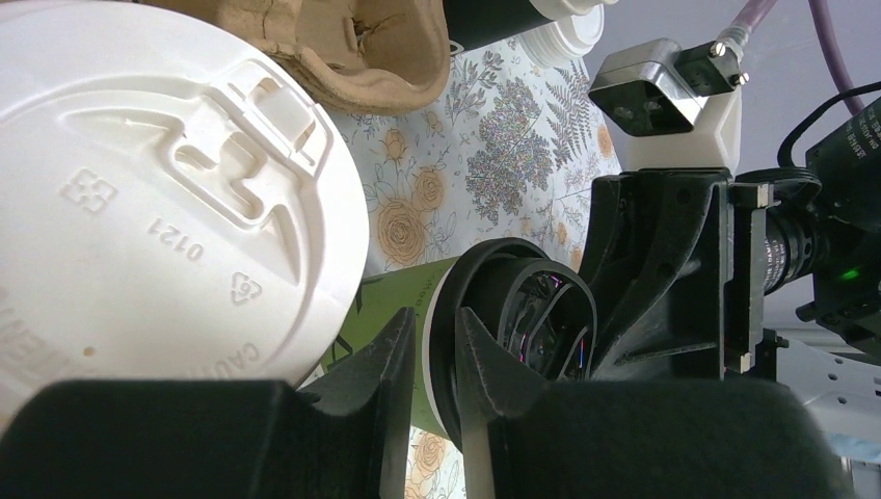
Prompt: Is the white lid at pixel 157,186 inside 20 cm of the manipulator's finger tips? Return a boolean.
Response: true

